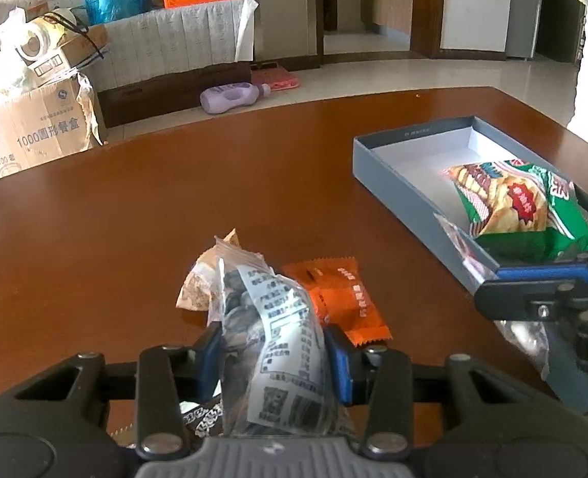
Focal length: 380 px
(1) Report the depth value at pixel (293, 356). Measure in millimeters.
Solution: 113mm
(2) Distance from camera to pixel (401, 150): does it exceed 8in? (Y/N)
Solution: Y
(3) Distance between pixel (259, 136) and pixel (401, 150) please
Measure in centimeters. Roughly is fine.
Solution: 18cm
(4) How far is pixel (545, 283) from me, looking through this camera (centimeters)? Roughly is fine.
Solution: 13cm
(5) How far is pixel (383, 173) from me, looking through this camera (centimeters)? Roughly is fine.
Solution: 32cm
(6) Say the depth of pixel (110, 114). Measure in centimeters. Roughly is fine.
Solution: 163cm
